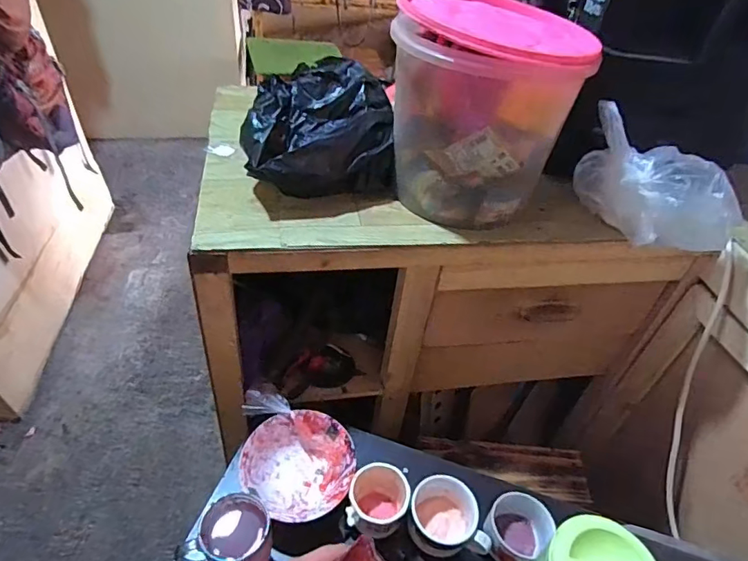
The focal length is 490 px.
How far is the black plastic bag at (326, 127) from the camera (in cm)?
73.2
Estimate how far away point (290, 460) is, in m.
0.662
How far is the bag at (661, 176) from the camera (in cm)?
68.0
